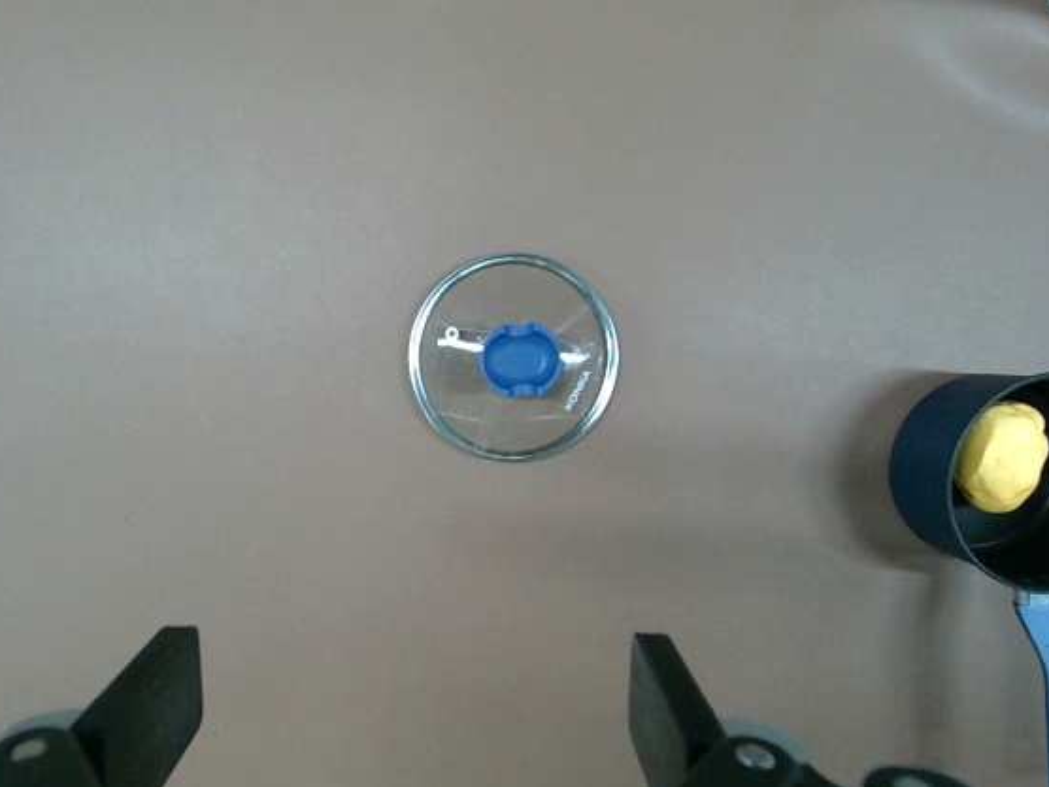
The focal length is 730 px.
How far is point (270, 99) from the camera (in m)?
0.59
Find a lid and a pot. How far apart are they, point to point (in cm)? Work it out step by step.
Lid: at (514, 359), depth ≈ 55.7 cm
Pot: at (932, 485), depth ≈ 56.7 cm
Gap across the image ≈ 34.3 cm
Depth gap = 56.7 - 55.7 = 1.0 cm
Distance = √(gap across the image² + depth gap²) = √(34.3² + 1.0²) = 34.3 cm
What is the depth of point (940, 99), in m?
0.61
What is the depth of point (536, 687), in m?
0.63
